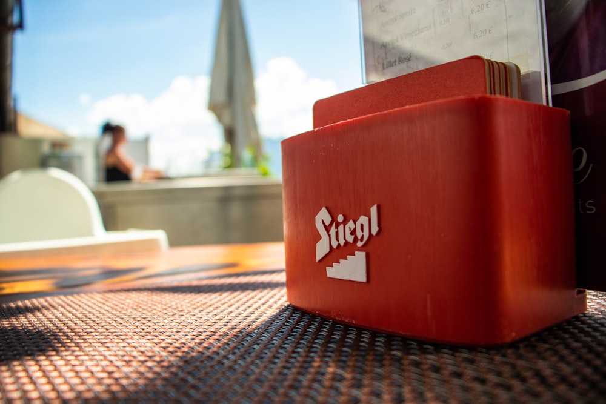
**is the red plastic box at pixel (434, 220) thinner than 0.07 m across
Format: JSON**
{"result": false}

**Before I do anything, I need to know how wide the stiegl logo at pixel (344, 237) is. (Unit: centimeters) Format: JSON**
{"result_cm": 2.8}

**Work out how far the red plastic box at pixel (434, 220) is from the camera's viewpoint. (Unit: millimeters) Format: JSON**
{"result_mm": 228}

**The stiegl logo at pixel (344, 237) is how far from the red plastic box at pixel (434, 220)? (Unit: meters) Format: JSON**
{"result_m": 0.040}

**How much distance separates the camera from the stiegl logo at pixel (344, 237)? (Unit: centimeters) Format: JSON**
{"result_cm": 23.7}

